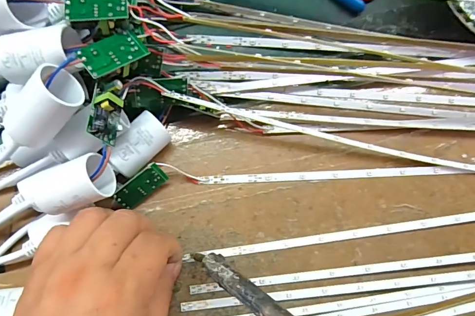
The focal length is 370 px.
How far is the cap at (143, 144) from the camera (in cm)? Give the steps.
Endpoints: (113, 169), (161, 123)
Actual size ≈ 4.7 cm
Size in the image = √((161 − 113)² + (169 − 123)²) = 66 px
Depth = focal length × actual size / size in the image = 370 × 4.7 / 66 = 26.3 cm
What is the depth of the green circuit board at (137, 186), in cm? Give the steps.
Endpoints: (115, 208), (161, 168)
Actual size ≈ 4.2 cm
Size in the image = √((161 − 115)² + (208 − 168)²) = 61 px
Depth = focal length × actual size / size in the image = 370 × 4.2 / 61 = 25.5 cm
